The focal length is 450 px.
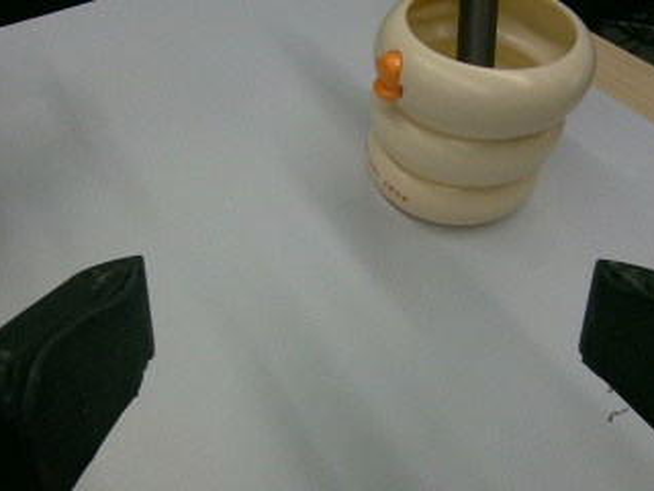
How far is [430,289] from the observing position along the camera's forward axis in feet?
0.772

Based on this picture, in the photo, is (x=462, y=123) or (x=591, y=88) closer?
(x=462, y=123)

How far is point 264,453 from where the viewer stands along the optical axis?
19.1 centimetres

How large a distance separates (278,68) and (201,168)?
0.385 feet

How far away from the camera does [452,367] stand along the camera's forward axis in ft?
0.693

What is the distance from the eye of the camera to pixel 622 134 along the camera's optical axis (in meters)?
0.300

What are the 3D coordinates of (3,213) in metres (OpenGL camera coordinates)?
(-0.198, 0.019, -0.270)

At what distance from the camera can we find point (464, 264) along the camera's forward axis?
0.797 feet

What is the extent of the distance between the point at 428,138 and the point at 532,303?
0.102 metres

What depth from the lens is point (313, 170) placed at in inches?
11.26

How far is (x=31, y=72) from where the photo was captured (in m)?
0.350

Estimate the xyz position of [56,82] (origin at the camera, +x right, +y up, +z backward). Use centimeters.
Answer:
(-21.0, 12.6, -34.2)

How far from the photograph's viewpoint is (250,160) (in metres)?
0.293

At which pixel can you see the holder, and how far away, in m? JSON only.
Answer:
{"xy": [479, 113], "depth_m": 0.188}

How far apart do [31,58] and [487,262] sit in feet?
1.266

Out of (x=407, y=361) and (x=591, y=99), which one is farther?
(x=591, y=99)

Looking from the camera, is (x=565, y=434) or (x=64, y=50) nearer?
(x=565, y=434)

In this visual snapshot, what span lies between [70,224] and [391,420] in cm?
21.4
